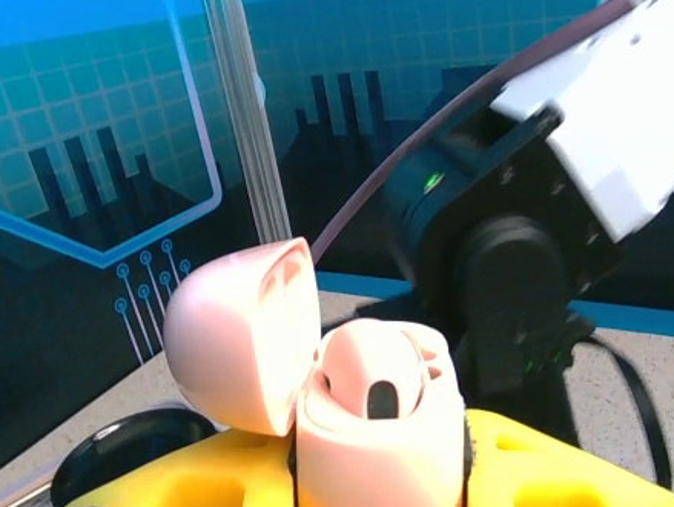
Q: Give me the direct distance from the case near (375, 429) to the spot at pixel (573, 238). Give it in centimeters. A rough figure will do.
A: 14 centimeters
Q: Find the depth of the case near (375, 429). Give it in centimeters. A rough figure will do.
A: 6 centimeters
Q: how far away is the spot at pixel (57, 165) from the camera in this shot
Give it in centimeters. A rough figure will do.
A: 68 centimeters
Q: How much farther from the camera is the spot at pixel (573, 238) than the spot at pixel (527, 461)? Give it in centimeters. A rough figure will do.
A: 12 centimeters
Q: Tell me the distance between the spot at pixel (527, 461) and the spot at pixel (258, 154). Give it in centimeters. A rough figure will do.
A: 86 centimeters
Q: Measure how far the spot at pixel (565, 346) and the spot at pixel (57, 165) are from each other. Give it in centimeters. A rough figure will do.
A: 63 centimeters
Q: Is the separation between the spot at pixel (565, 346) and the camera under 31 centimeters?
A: Yes
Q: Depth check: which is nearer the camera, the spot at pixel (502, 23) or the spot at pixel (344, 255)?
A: The spot at pixel (502, 23)
